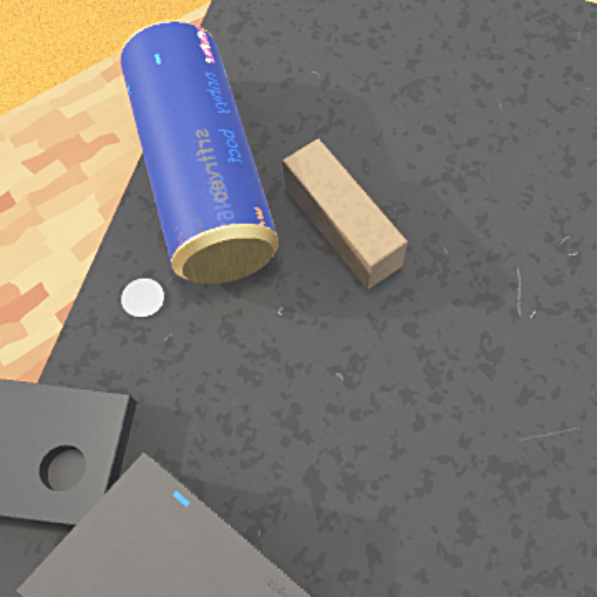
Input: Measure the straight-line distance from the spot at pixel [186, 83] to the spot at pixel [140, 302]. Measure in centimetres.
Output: around 11.2 centimetres
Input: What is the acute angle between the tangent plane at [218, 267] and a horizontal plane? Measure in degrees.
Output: around 90°
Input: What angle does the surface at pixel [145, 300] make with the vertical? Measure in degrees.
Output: around 90°
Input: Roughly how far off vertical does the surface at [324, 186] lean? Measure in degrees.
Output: around 90°
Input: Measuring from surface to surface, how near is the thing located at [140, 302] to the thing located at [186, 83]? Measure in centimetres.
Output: around 1.7 centimetres
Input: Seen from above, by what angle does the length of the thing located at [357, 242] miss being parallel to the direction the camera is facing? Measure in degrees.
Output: around 31°
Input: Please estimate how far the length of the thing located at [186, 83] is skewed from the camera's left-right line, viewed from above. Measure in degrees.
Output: around 74°
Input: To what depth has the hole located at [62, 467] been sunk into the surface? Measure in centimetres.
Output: around 1.1 centimetres
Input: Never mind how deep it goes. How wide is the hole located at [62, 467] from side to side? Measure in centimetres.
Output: around 2.1 centimetres
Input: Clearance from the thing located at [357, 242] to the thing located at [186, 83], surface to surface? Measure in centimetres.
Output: around 1.4 centimetres
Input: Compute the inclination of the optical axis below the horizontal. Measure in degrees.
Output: around 67°
